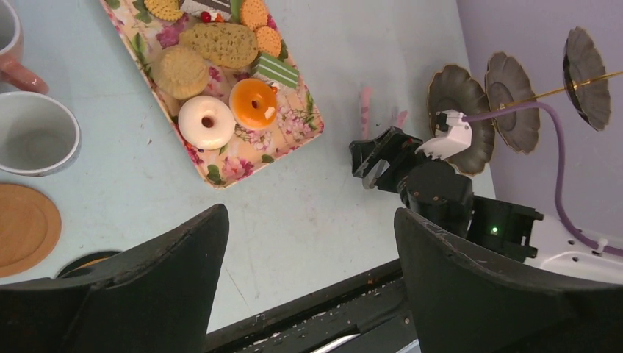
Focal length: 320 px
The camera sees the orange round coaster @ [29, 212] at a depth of 31 cm.
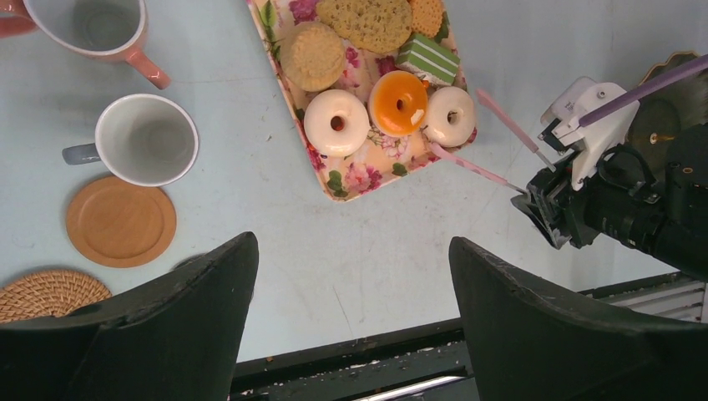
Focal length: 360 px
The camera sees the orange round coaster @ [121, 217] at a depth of 34 cm.
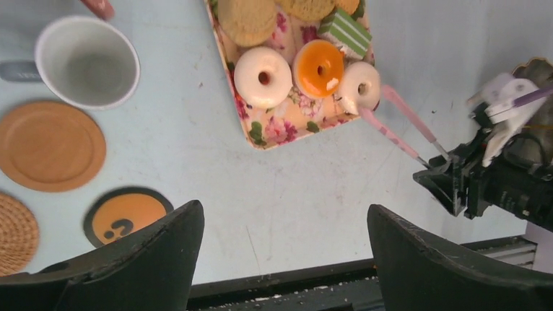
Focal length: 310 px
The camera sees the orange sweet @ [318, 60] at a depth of 38 cm.
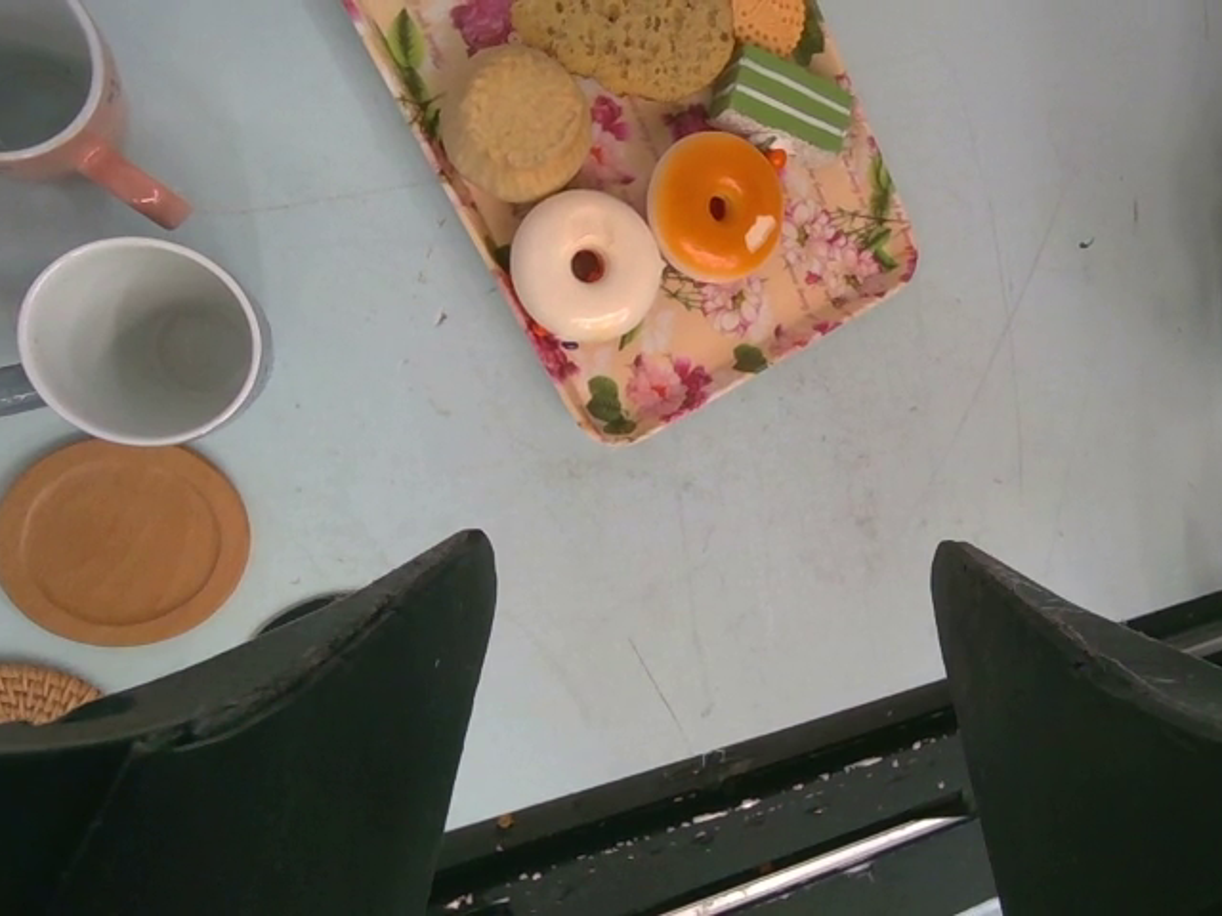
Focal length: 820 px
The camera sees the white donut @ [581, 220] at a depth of 37 cm.
